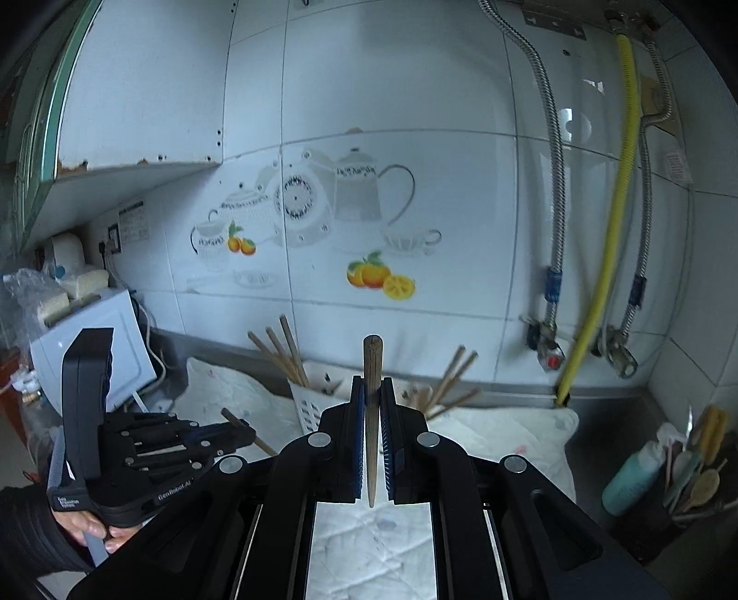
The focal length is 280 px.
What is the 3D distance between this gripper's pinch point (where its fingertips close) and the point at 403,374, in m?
0.328

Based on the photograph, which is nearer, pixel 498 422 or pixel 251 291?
pixel 498 422

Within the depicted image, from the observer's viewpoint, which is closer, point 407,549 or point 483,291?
point 407,549

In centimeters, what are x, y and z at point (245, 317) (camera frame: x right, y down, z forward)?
(-23.1, 0.7, 50.1)

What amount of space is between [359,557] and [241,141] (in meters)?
0.623

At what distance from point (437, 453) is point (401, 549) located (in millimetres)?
323

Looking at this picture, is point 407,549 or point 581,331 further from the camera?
point 581,331

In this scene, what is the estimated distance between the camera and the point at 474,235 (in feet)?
1.111

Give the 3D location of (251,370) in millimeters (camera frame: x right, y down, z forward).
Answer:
(-226, 110, 510)

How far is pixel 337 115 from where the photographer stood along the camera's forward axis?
32.2 cm

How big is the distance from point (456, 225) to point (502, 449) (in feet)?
1.169

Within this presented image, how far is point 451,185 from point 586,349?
314 millimetres

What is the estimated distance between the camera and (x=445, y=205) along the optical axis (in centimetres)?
33.5

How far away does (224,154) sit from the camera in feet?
1.263

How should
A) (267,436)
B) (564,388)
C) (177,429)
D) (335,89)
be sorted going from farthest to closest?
(267,436), (564,388), (335,89), (177,429)

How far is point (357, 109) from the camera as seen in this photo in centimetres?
31.3

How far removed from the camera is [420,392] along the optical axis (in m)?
0.369

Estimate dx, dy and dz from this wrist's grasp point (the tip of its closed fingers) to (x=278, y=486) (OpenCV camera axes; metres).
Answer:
(-0.022, 0.004, -0.074)

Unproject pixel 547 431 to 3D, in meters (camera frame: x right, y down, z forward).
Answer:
(0.292, 0.191, 0.367)

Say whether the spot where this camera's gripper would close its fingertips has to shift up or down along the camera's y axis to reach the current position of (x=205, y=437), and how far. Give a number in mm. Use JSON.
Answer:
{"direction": "down", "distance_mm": 56}

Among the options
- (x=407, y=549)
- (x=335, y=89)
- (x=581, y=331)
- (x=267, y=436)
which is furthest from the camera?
(x=267, y=436)

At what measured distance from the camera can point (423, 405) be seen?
14.22 inches

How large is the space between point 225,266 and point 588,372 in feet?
2.137

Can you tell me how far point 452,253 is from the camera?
356mm

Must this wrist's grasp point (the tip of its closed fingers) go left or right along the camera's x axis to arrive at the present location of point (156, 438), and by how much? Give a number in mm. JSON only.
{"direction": "left", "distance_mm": 166}

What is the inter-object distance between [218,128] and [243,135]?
0.058 metres

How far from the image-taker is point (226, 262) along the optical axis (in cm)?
46.6
